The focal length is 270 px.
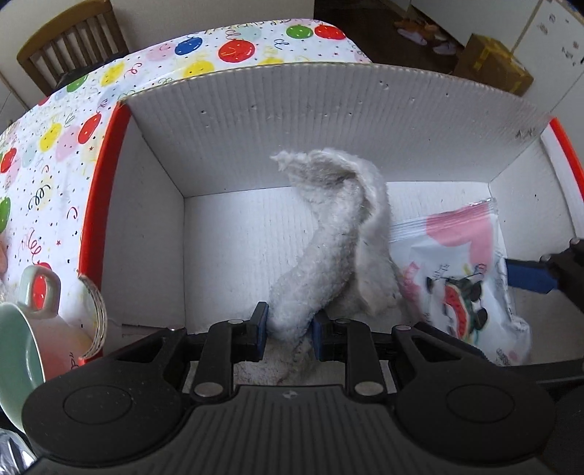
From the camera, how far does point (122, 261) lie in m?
0.103

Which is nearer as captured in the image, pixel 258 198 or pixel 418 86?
pixel 418 86

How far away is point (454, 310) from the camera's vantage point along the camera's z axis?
0.142 m

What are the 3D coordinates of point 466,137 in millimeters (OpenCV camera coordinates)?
(123, -74, 151)

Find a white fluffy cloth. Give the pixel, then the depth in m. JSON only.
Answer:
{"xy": [328, 238], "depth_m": 0.130}

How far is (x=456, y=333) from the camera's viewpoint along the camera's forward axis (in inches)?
5.46

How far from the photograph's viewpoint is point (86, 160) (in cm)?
21.8

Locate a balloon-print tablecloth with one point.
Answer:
[54, 145]

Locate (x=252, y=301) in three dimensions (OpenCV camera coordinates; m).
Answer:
(-0.025, 0.039, 0.179)

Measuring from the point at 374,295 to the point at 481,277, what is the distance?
87 millimetres

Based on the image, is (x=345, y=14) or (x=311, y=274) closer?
(x=311, y=274)

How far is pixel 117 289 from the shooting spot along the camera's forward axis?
0.095 meters

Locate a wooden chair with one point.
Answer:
(73, 40)

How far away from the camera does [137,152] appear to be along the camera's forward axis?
11.9 centimetres

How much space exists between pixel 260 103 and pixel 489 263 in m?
0.164

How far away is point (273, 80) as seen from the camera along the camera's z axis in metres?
0.112

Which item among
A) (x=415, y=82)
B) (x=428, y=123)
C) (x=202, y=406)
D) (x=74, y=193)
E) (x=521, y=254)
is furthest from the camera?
(x=74, y=193)

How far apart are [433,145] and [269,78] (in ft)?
0.393

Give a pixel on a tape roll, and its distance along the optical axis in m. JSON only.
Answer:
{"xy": [97, 318], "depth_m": 0.081}

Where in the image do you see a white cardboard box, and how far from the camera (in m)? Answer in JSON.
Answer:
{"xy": [328, 121], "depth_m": 0.140}

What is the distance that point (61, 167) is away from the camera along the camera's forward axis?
21.7cm

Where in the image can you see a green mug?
(18, 346)

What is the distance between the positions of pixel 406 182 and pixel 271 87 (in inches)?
5.59
